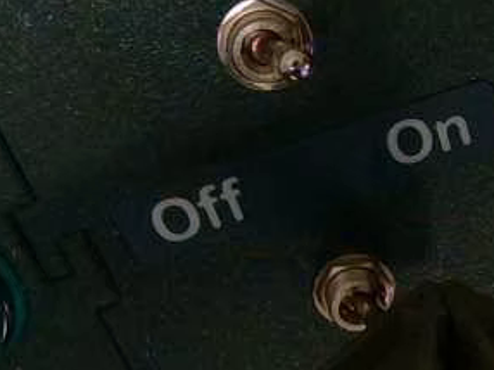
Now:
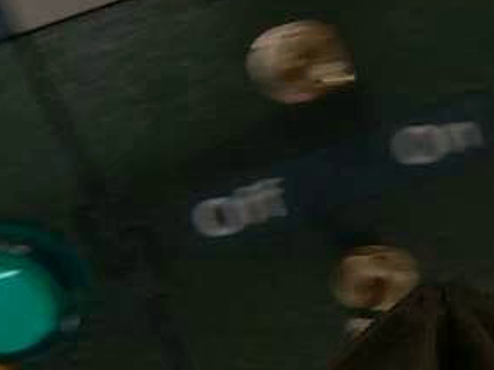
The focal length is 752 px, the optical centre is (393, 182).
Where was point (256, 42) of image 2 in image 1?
[217, 18]
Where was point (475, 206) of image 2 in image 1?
[471, 211]
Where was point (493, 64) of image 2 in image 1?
out of view
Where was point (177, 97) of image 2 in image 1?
[121, 82]
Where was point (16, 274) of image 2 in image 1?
out of view
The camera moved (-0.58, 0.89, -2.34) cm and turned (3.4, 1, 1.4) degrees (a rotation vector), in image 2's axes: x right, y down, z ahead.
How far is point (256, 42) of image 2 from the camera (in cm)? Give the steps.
In image 1: (217, 18)
Lens distortion: small
Corrected for the turn = (217, 18) rotated by (-3.4, -1, -1.4) degrees = (202, 68)
Shift in x = 202 - 256 = -54 px
Pixels from centre = 202 - 393 = -191 px
Depth = (focal length * move right - pixels from centre * move ahead) / shift = (752 * (-0.58) - (-191) * (-2.34)) / (-54) = (-436.16 - 446.94) / (-54) = -883.1 / (-54) = 16.4 cm
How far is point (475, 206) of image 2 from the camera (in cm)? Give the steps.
In image 1: (471, 211)
Lens distortion: small
Corrected for the turn = (471, 211) rotated by (-3.4, -1, -1.4) degrees = (459, 254)
Shift in y = 254 - 206 = 48 px
Pixels from centre = 254 - 182 = 72 px
Depth = (focal length * move down - pixels from centre * move ahead) / shift = (752 * 0.89 - 72 * (-2.34)) / 48 = (669.28 - (-168.48)) / 48 = 837.76 / 48 = 17.5 cm
